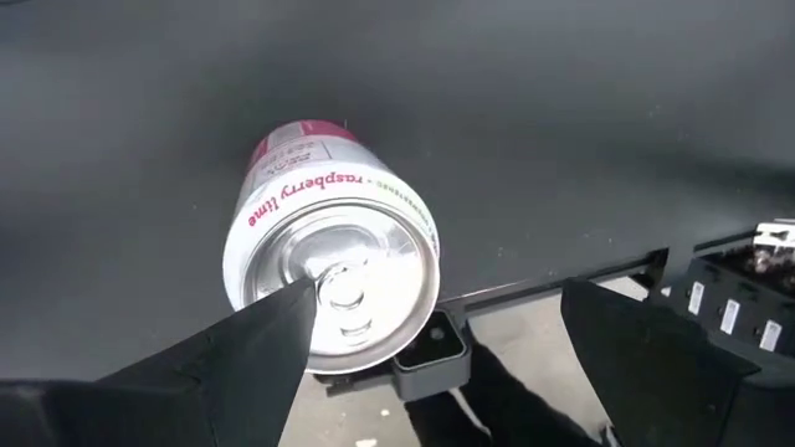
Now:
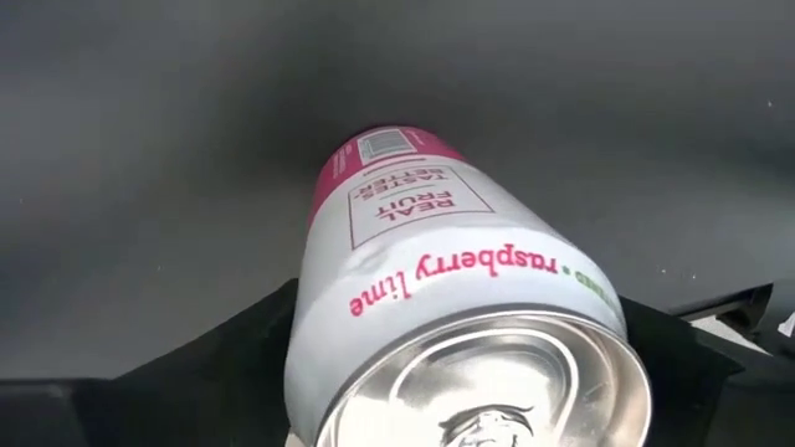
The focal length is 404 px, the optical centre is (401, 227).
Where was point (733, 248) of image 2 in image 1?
[637, 219]
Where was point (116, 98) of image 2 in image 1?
[178, 68]
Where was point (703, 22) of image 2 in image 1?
[607, 45]
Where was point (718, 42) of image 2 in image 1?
[618, 60]
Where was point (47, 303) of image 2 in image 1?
[99, 233]
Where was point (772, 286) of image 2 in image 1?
[667, 250]
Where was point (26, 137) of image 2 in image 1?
[105, 94]
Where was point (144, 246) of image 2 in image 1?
[184, 189]
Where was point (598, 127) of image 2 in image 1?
[534, 116]
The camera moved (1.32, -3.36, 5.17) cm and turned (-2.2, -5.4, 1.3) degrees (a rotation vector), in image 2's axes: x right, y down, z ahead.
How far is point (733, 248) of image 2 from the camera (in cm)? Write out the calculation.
Same point in image 1: (637, 219)
Lens distortion: small
With the camera's turn undone = (637, 219) rotated by (2.2, 5.4, -1.3) degrees = (691, 196)
Shift in y = 196 − 248 = -52 px
Pixels from centre = 196 − 227 = -31 px
Depth = (focal length × move down − pixels from centre × move ahead) / shift = (404 × (-3.36) − (-31) × 5.17) / (-52) = (-1357.44 − (-160.27)) / (-52) = -1197.17 / (-52) = 23.0 cm
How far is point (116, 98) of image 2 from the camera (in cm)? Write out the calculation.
Same point in image 1: (178, 68)
Lens distortion: small
With the camera's turn undone = (178, 68) rotated by (2.2, 5.4, -1.3) degrees = (219, 62)
Shift in x = 219 − 116 = 103 px
Pixels from centre = 219 − 401 = -182 px
Depth = (focal length × move right − pixels from centre × move ahead) / shift = (404 × 1.32 − (-182) × 5.17) / 103 = (533.28 − (-940.94)) / 103 = 1474.22 / 103 = 14.3 cm
